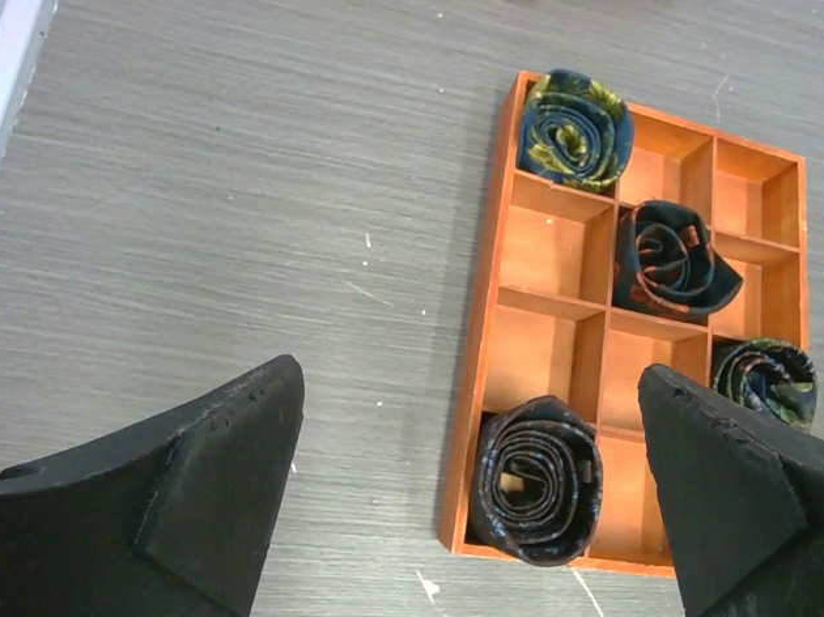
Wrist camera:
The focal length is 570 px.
Query: If we only count the gripper's forward direction, how far is the orange tray at pixel (564, 345) from the fingertips?
Result: The orange tray at pixel (564, 345): 17.5 centimeters.
Query: Exercise: find the lateral displacement from the fingertips to the orange tray at pixel (564, 345).
Result: Around 7.0 centimeters to the right.
